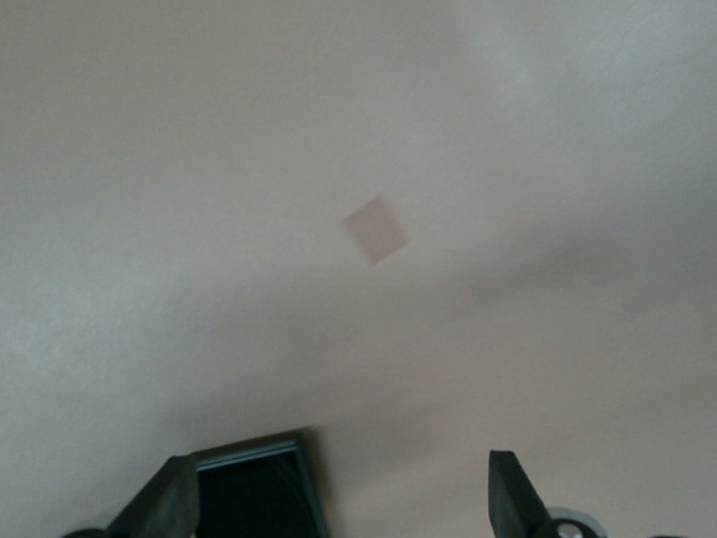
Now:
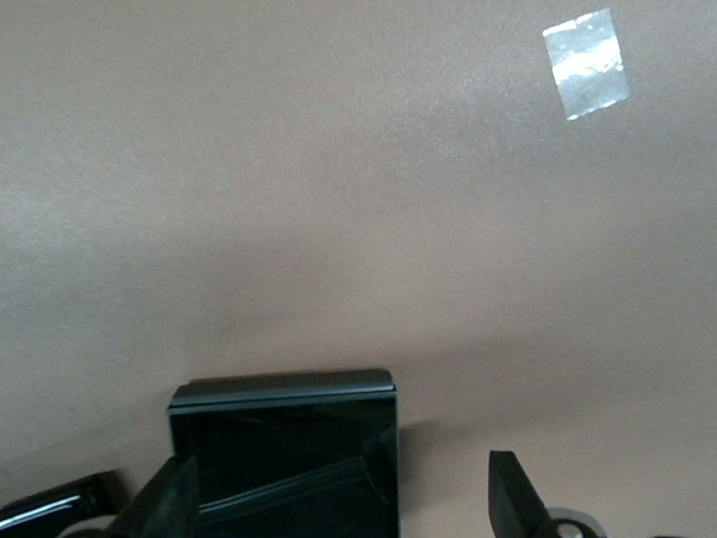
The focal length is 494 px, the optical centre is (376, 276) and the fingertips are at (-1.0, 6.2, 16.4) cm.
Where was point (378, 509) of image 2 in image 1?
[304, 515]
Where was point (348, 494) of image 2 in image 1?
[285, 508]
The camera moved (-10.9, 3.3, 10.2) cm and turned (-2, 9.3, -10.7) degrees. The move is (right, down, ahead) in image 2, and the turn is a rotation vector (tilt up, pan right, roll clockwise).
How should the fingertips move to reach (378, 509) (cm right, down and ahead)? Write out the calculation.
Match in image 1: (304, 515)
Lens distortion: small
With the camera's turn undone = (304, 515) rotated by (2, -9.3, 10.7) degrees = (178, 479)
Shift in x = 178 - 378 = -200 px
Pixels from centre = 178 - 376 = -198 px
Depth = (focal length · move right - pixels from centre · move ahead) / shift = (494 · (-10.9) - (-198) · 10.2) / (-200) = (-5384.6 - (-2019.6)) / (-200) = -3365 / (-200) = 16.8 cm
Right of the camera = (x - centre x) · depth / focal length = (378 - 376) · 16.8 / 494 = 0.1 cm
Down from the camera = (y - centre y) · depth / focal length = (509 - 276) · 16.8 / 494 = 7.9 cm
From the fingertips = (right, down, depth) - fingertips = (0.1, 7.9, 16.8) - (-1.0, 6.2, 16.4) = (1.1, 1.7, 0.4) cm
Between the fingers? maybe
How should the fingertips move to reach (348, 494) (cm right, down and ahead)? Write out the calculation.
Match in image 1: (285, 508)
Lens distortion: small
With the camera's turn undone = (285, 508) rotated by (2, -9.3, 10.7) degrees = (159, 469)
Shift in x = 159 - 348 = -189 px
Pixels from centre = 159 - 376 = -217 px
Depth = (focal length · move right - pixels from centre · move ahead) / shift = (494 · (-10.9) - (-217) · 10.2) / (-189) = (-5384.6 - (-2213.4)) / (-189) = -3171.2 / (-189) = 16.8 cm
Right of the camera = (x - centre x) · depth / focal length = (348 - 376) · 16.8 / 494 = -1.0 cm
Down from the camera = (y - centre y) · depth / focal length = (494 - 276) · 16.8 / 494 = 7.4 cm
From the fingertips = (right, down, depth) - fingertips = (-1.0, 7.4, 16.8) - (-1.0, 6.2, 16.4) = (0.0, 1.2, 0.4) cm
Between the fingers? maybe
